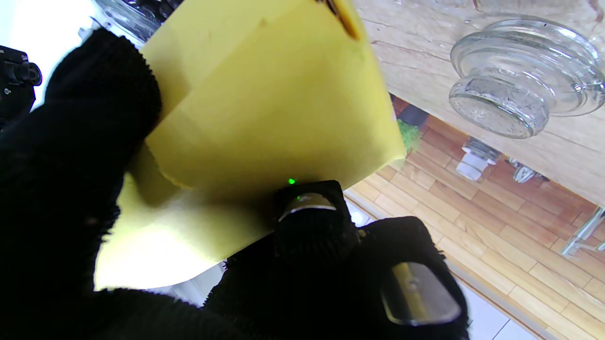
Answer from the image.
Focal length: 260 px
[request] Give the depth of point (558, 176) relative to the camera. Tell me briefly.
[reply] The camera is 353 mm from point (558, 176).
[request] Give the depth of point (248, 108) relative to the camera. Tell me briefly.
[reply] The camera is 71 mm from point (248, 108).
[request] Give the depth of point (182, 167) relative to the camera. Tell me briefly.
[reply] The camera is 76 mm from point (182, 167).
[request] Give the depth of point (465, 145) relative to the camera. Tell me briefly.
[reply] The camera is 519 mm from point (465, 145).
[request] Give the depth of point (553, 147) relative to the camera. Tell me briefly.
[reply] The camera is 281 mm from point (553, 147).
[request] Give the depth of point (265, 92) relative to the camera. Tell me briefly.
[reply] The camera is 69 mm from point (265, 92).
